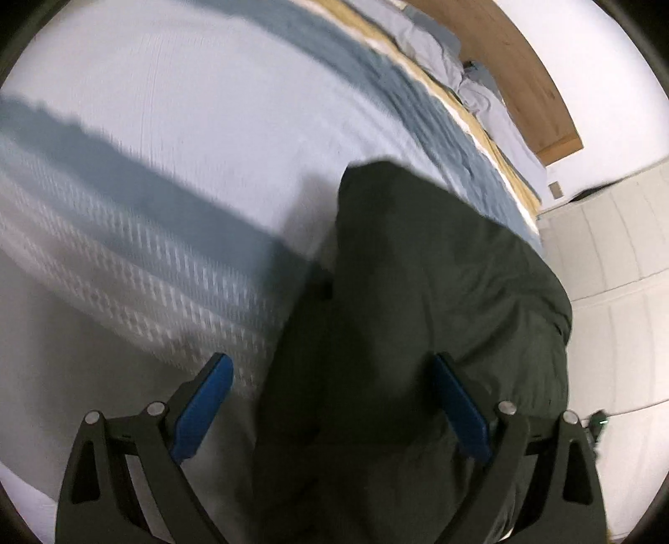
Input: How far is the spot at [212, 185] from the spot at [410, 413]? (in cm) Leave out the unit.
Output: 18.7
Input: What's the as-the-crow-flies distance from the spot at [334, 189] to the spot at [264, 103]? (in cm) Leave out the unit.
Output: 11.8
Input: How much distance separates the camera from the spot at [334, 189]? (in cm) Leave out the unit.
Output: 22.9
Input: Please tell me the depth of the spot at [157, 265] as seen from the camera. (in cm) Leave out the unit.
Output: 13.2
